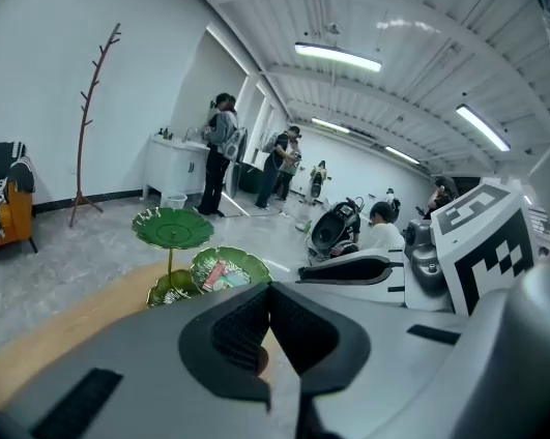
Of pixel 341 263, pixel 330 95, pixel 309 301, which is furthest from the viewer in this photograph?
pixel 330 95

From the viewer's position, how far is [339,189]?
15.033ft

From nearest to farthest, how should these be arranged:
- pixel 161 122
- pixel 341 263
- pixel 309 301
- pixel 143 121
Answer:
pixel 309 301
pixel 341 263
pixel 143 121
pixel 161 122

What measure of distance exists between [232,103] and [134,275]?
1.960m

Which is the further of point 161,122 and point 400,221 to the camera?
point 400,221

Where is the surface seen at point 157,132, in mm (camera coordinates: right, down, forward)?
(-1475, -1077, 1498)

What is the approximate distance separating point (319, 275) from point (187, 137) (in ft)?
8.285

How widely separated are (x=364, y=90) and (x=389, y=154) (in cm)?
267.9

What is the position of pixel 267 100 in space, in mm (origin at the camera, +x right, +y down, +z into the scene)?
(-180, -3251, 3600)

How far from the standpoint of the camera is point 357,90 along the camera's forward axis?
2.155 meters

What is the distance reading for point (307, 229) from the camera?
2.619 metres

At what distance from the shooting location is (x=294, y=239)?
2241 mm

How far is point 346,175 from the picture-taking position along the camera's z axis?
14.619 ft

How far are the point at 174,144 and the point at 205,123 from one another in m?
1.094

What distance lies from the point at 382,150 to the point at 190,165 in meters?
5.160

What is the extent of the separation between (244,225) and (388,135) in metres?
4.583

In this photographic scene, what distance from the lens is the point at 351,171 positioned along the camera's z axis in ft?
14.400

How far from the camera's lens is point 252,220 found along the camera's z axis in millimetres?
2363

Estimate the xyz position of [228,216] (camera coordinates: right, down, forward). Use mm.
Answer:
(-656, -31, 2151)

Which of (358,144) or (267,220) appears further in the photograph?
(358,144)

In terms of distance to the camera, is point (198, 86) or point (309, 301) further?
point (198, 86)

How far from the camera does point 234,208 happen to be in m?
2.514

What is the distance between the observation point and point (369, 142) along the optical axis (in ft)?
13.281
